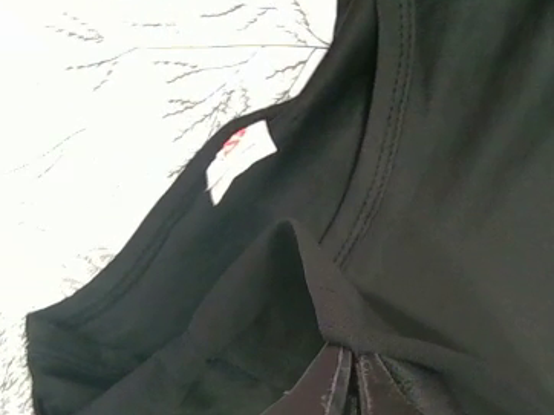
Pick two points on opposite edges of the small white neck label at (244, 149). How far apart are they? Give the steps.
True size ≈ 3.1 cm
Edge pixels: (207, 184), (266, 131)
Apparent size = sqrt((266 - 207)^2 + (184 - 131)^2) = 79 px
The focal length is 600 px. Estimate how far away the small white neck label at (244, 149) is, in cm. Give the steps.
Distance from the camera = focal length * true size / apparent size = 600 * 3.1 / 79 = 23.5 cm
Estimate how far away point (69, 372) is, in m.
0.245
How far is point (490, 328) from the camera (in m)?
0.253
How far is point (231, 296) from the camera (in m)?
0.240
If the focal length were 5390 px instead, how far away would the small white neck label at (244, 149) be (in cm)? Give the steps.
Distance from the camera = focal length * true size / apparent size = 5390 * 3.1 / 79 = 211.5 cm
